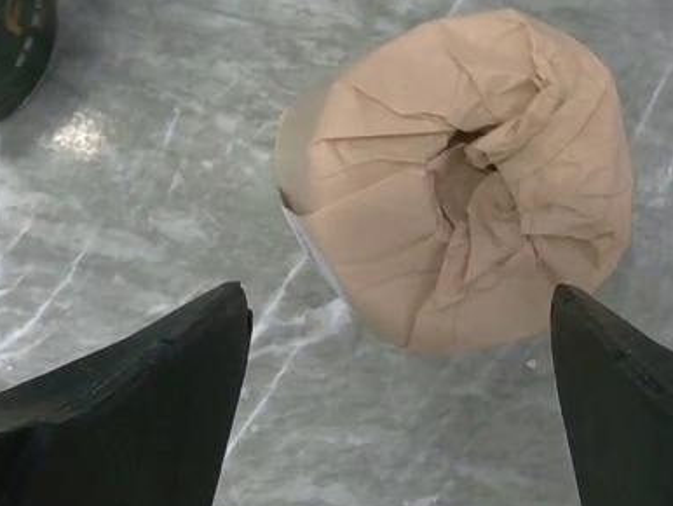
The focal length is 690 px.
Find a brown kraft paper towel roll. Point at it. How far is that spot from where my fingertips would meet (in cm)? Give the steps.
Where the fingertips would meet: pixel (396, 301), depth ≈ 14.9 cm
Brown kraft paper towel roll: pixel (455, 177), depth ≈ 20.6 cm
Forward = object depth - fingertip depth = 20.6 - 14.9 = 5.7 cm
Right of the fingertips ≈ 1.6 cm
Down from the fingertips ≈ -3.0 cm
Total distance = √(forward² + right² + down²) = √(5.7² + 1.6² + (-3.0)²) = 6.6 cm
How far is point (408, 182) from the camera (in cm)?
19.6
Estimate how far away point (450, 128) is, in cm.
19.9
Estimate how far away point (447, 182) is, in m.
0.204
